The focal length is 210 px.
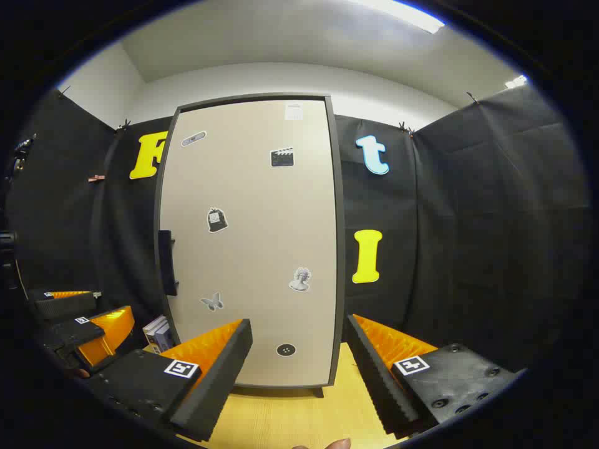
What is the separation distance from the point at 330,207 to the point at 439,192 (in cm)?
74.3

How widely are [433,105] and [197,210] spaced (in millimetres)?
1808

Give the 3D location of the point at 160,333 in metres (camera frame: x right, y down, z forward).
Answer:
(-0.369, 0.326, 0.360)

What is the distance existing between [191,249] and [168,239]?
0.051m

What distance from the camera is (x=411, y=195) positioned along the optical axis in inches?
37.08

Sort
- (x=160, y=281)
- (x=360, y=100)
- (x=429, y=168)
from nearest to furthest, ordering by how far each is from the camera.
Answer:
(x=160, y=281)
(x=429, y=168)
(x=360, y=100)

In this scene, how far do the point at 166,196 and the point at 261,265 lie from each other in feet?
0.803

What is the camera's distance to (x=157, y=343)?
0.349 meters

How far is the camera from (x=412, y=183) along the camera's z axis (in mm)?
943

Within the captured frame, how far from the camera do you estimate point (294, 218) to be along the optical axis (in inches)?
13.59

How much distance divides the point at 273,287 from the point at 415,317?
0.879 meters

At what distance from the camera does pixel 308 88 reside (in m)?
1.000

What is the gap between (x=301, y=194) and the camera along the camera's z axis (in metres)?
0.349

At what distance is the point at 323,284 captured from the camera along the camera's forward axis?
33.6cm

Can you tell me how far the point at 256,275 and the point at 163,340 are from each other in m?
0.385

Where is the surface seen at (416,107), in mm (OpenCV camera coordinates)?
(857, -972, 1038)

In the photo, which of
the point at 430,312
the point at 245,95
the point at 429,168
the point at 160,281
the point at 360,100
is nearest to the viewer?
the point at 160,281

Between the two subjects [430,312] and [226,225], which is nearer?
[226,225]

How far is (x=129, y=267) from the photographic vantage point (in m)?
0.662

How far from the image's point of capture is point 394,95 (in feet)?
3.424

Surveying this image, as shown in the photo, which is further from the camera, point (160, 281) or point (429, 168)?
point (429, 168)

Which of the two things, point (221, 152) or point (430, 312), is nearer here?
point (221, 152)

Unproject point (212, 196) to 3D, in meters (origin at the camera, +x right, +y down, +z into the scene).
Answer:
(-0.160, -0.060, 0.343)
